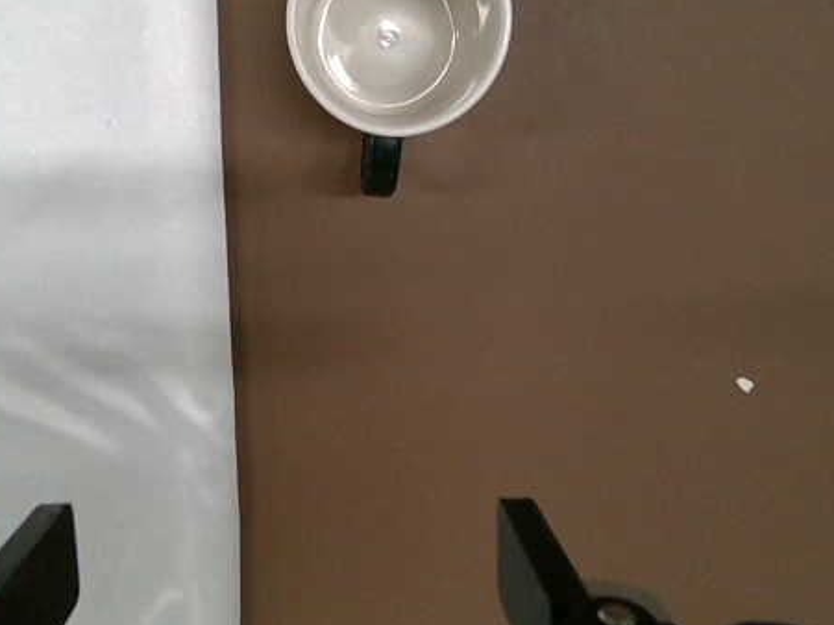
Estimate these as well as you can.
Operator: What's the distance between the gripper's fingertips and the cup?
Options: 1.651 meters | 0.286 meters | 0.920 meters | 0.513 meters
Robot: 0.286 meters
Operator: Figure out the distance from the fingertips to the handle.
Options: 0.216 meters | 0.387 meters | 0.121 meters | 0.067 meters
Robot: 0.216 meters
